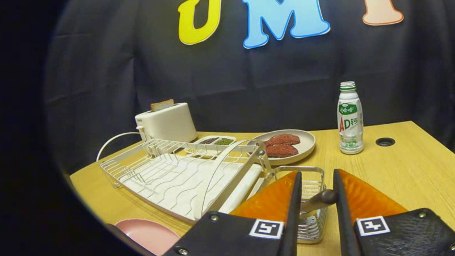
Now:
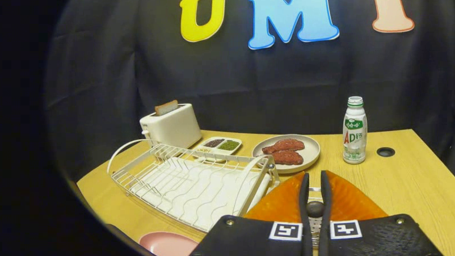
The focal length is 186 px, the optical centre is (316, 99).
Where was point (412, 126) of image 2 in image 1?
[411, 118]
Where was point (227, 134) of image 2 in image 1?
[223, 134]
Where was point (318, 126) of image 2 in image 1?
[314, 121]
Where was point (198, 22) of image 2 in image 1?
[195, 26]
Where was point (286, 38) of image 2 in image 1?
[279, 36]
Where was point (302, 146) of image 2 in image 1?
[297, 140]
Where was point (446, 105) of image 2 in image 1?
[445, 96]
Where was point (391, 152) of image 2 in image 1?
[391, 142]
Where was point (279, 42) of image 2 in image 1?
[273, 40]
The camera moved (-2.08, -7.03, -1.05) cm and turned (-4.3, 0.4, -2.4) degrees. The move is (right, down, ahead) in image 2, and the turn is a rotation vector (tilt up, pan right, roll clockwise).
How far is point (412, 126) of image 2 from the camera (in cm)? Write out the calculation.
In image 1: (411, 118)
Lens distortion: too large to triangulate
Estimated depth ≈ 67.2 cm
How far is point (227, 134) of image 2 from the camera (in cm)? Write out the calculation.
In image 1: (223, 134)
Lens distortion: too large to triangulate
Estimated depth ≈ 69.2 cm
